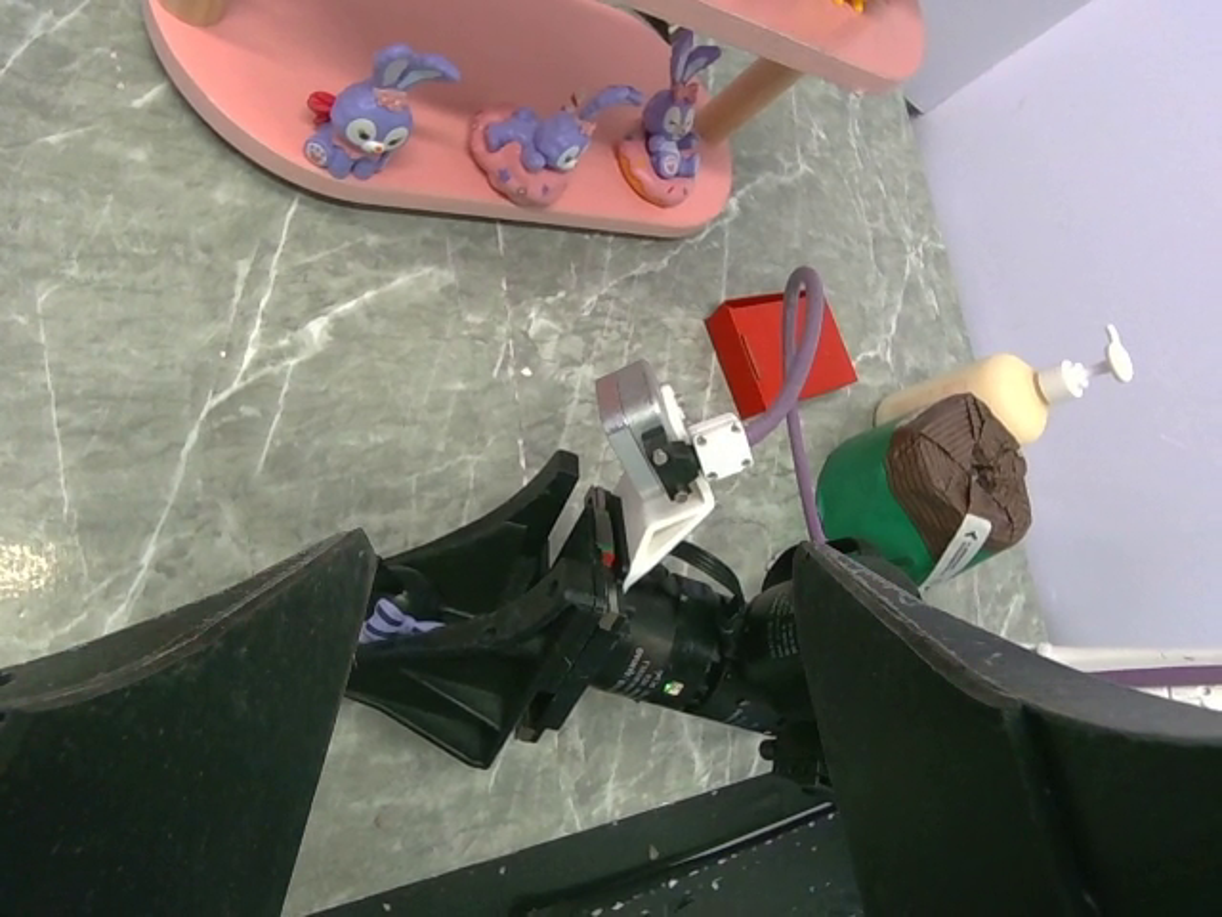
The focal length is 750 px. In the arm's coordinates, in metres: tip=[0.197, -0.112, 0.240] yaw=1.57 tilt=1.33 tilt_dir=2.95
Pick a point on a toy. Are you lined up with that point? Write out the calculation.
Toy: at (367, 123)
Going straight down, the gripper lands at: (269, 660)
Gap right in the image ≈ -0.019 m, ignoring height (the point only appears right of the landing spot because of the viewpoint)
Gap up in the image ≈ 0.228 m
Image right, in the arm's axes = (cos(yaw), sin(yaw)) = (cos(1.57), sin(1.57)) = (0.001, 1.000)
Image up, in the arm's axes = (-sin(yaw), cos(yaw)) = (-1.000, 0.001)
Move = gap right × image right + gap up × image up = -0.019 × (0.001, 1.000) + 0.228 × (-1.000, 0.001) = (-0.228, -0.019) m
Target = tip + move = (0.197, -0.112) + (-0.228, -0.019) = (-0.031, -0.131) m
Length of the move = √((-0.228)² + (-0.019)²) = 0.229 m
Lined up (within 0.02 m)? 0.229 ≥ 0.02, so no
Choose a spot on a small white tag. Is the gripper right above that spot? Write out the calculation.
Small white tag: at (974, 533)
Going straight down, the gripper lands at: (269, 660)
Gap right in the image ≈ 0.393 m
Gap up in the image ≈ 0.105 m
Image right, in the arm's axes = (cos(yaw), sin(yaw)) = (cos(1.57), sin(1.57)) = (0.001, 1.000)
Image up, in the arm's axes = (-sin(yaw), cos(yaw)) = (-1.000, 0.001)
Move = gap right × image right + gap up × image up = 0.393 × (0.001, 1.000) + 0.105 × (-1.000, 0.001) = (-0.105, 0.393) m
Target = tip + move = (0.197, -0.112) + (-0.105, 0.393) = (0.092, 0.281) m
Length of the move = √((-0.105)² + 0.393²) = 0.407 m
Lined up (within 0.02 m)? 0.407 ≥ 0.02, so no
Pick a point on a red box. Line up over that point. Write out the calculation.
Red box: at (745, 325)
Going straight down, the gripper lands at: (269, 660)
Gap right in the image ≈ 0.276 m
Gap up in the image ≈ 0.259 m
Image right, in the arm's axes = (cos(yaw), sin(yaw)) = (cos(1.57), sin(1.57)) = (0.001, 1.000)
Image up, in the arm's axes = (-sin(yaw), cos(yaw)) = (-1.000, 0.001)
Move = gap right × image right + gap up × image up = 0.276 × (0.001, 1.000) + 0.259 × (-1.000, 0.001) = (-0.259, 0.276) m
Target = tip + move = (0.197, -0.112) + (-0.259, 0.276) = (-0.062, 0.164) m
Length of the move = √((-0.259)² + 0.276²) = 0.378 m
Lined up before the move (within 0.02 m)? 0.378 ≥ 0.02, so no
